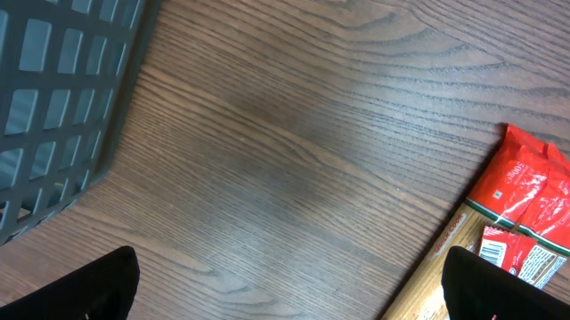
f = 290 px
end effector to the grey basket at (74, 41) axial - 10.9 cm.
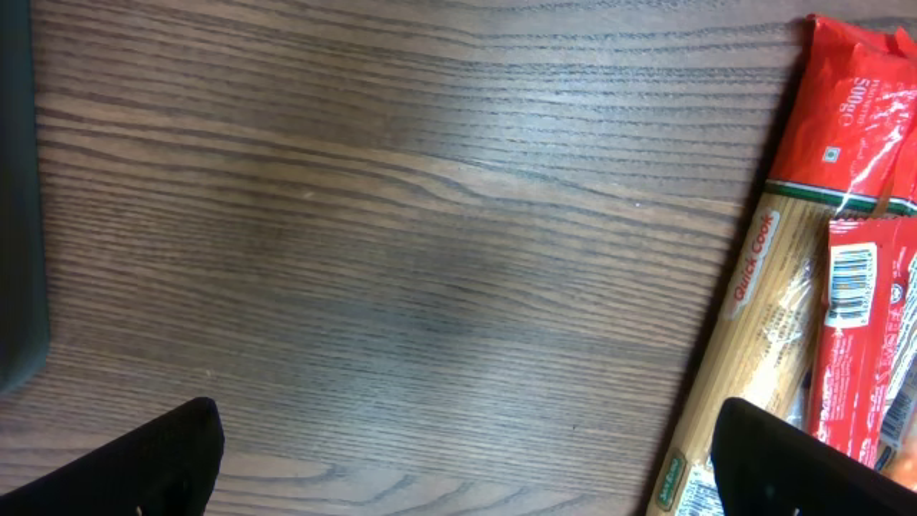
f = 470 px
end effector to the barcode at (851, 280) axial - 8.3 cm.
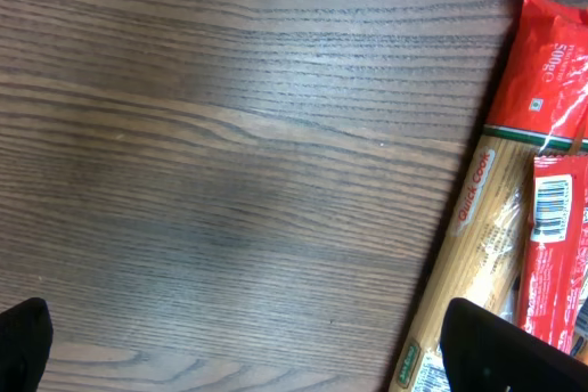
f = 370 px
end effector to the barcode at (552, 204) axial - 8.3 cm.
